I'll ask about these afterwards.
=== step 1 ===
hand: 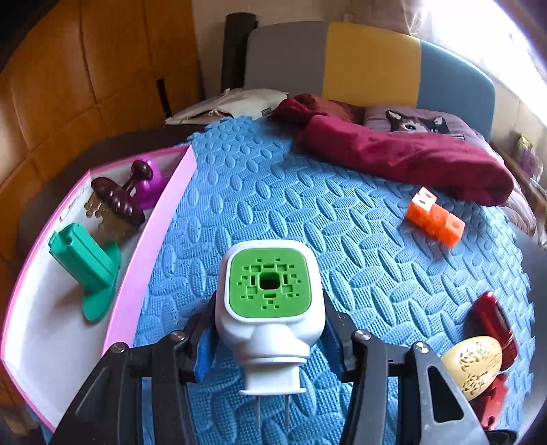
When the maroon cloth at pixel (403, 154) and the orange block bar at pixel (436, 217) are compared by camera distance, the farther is the maroon cloth.
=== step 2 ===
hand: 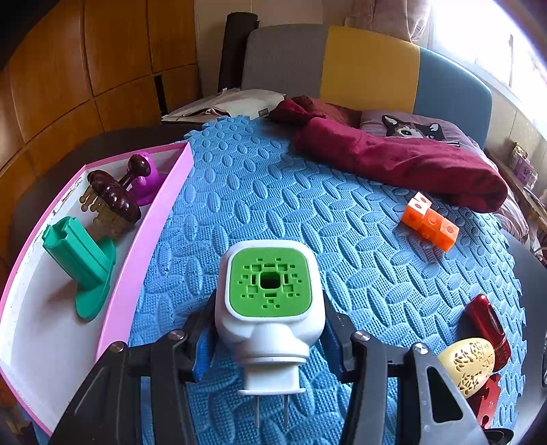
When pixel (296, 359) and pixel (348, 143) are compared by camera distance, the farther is pixel (348, 143).
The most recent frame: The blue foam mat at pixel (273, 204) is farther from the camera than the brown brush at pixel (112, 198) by 6.1 centimeters.
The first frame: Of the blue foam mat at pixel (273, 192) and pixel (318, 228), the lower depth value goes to pixel (318, 228).
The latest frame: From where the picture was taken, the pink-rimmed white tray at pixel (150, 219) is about 13.6 centimeters away.
